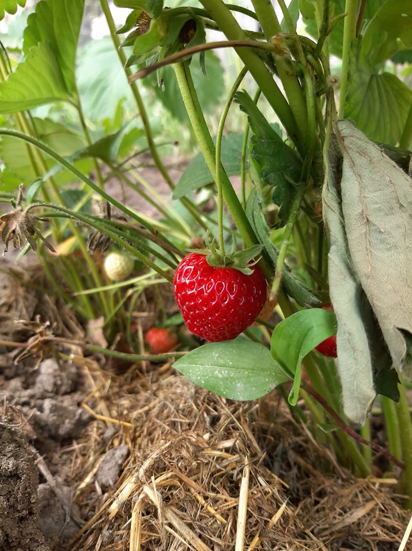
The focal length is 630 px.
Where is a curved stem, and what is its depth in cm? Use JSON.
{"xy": [210, 156], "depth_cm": 25.5}
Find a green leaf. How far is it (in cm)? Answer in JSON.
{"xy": [348, 309], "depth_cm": 21.2}
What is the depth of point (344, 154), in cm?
23.6
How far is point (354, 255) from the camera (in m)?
0.22
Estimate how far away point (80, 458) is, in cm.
34.4
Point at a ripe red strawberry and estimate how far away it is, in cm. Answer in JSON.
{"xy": [218, 297], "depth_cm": 25.1}
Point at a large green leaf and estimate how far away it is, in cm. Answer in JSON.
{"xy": [272, 156], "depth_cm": 24.6}
